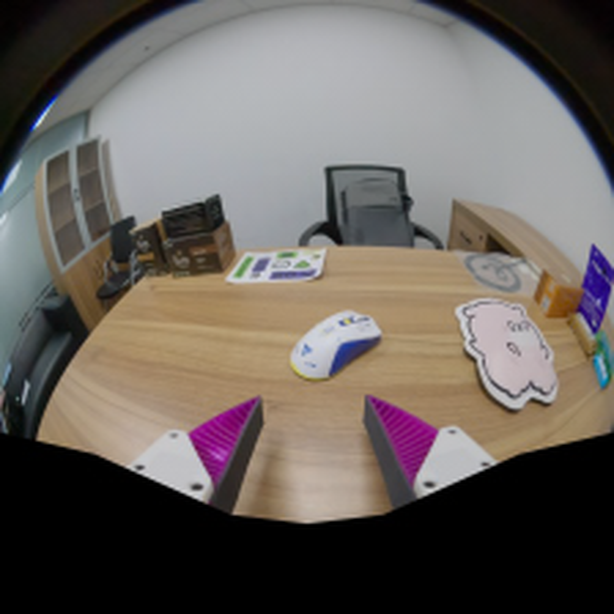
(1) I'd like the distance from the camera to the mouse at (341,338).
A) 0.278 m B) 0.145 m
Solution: A
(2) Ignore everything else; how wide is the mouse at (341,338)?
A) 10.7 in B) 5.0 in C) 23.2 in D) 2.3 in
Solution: D
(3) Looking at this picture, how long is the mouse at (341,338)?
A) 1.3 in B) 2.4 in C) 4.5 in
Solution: C
